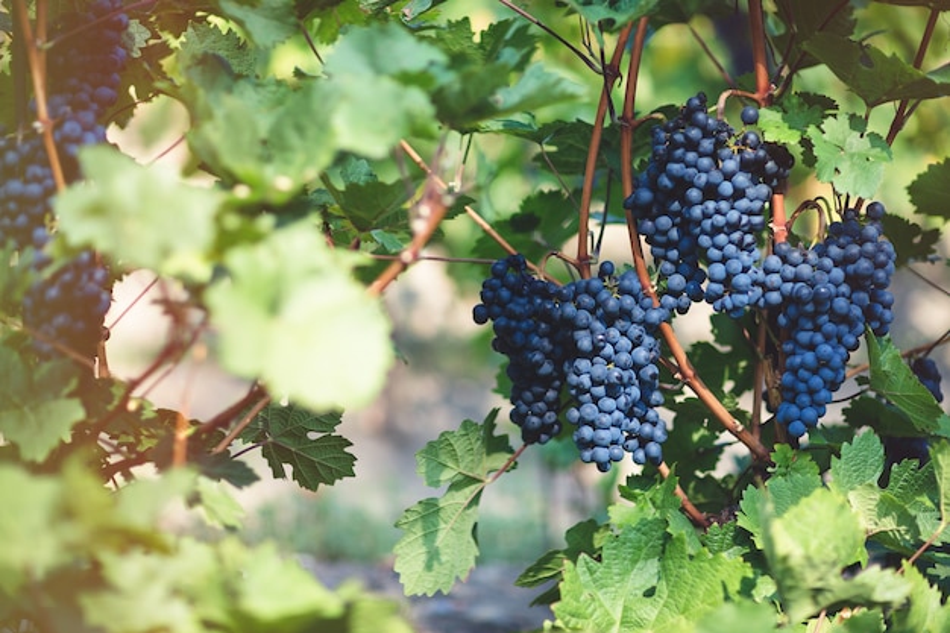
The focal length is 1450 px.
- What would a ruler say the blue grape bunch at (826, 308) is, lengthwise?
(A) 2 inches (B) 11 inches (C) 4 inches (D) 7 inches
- D
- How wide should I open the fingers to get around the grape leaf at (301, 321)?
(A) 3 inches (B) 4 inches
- B
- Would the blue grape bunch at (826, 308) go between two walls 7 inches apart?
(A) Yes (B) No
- A
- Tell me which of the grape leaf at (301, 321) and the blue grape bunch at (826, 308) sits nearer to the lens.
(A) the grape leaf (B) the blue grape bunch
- A
